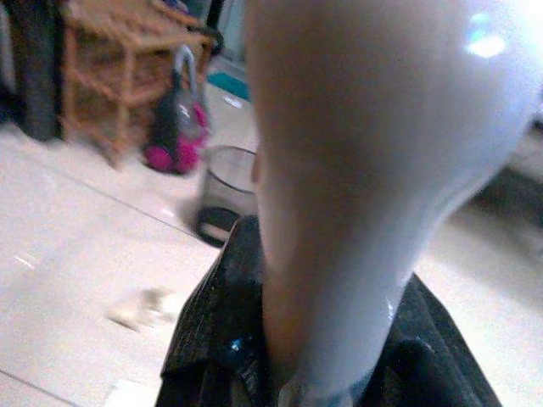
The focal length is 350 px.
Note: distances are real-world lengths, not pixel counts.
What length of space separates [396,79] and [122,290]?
923mm

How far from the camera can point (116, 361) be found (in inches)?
29.03

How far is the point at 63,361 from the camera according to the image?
27.74 inches

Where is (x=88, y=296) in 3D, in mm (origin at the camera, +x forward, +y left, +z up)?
(814, 440, -222)

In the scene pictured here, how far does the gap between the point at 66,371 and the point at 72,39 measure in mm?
857

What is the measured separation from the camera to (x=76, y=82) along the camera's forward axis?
1.034 metres

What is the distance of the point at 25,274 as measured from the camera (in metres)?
0.801

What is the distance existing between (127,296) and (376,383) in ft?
2.929

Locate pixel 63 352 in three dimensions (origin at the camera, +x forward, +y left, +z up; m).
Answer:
(0.716, 0.441, -0.312)

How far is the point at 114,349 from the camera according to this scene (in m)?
0.753

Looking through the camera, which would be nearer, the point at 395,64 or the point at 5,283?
the point at 395,64

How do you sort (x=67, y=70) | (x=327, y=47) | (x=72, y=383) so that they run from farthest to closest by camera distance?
1. (x=67, y=70)
2. (x=72, y=383)
3. (x=327, y=47)

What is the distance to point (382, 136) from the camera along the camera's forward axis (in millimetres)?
49

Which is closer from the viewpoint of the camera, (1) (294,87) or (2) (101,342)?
(1) (294,87)

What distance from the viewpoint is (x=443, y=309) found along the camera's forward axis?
64 mm

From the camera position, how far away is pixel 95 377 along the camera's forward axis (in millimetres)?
703

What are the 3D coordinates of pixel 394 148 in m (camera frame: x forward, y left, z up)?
(0.050, -0.017, 0.008)

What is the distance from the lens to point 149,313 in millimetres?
830

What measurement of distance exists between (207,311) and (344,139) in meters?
0.036

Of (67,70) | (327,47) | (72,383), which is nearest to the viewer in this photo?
(327,47)

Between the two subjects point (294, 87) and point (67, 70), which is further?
point (67, 70)
